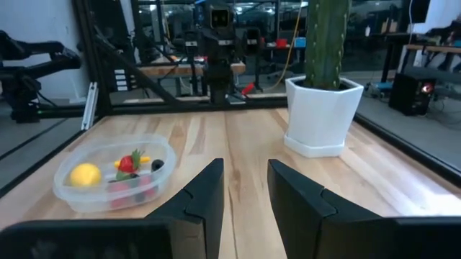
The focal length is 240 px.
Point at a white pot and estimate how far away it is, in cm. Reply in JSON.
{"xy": [322, 108], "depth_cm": 42.4}
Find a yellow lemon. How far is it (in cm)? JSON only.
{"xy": [85, 173], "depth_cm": 36.2}
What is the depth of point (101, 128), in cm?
64.2
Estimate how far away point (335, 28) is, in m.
0.40
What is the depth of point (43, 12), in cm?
319.7
